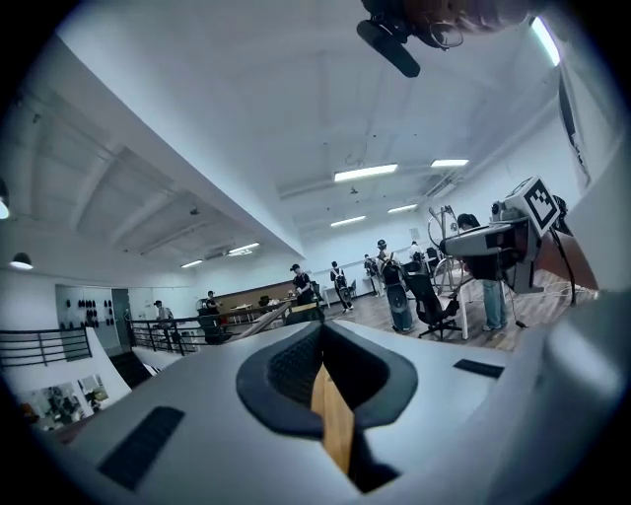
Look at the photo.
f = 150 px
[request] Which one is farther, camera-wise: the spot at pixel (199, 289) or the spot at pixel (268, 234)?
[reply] The spot at pixel (199, 289).
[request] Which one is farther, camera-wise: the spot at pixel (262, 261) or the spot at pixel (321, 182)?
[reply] The spot at pixel (262, 261).
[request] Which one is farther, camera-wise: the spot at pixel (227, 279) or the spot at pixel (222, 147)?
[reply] The spot at pixel (227, 279).
